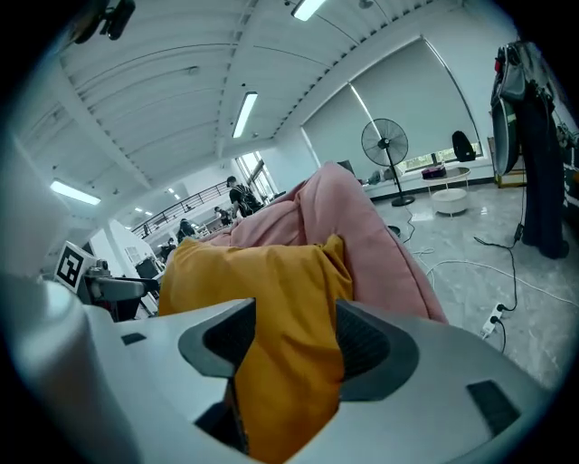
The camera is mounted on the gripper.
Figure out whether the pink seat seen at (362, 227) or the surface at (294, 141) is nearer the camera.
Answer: pink seat seen at (362, 227)
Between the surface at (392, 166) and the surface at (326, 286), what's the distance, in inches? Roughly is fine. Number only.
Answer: 103
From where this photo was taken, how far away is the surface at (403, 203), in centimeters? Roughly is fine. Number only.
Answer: 193
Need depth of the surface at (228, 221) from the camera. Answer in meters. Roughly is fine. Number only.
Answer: 5.00
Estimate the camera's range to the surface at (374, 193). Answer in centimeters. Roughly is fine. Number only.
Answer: 269
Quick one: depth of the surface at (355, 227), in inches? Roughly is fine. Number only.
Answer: 7
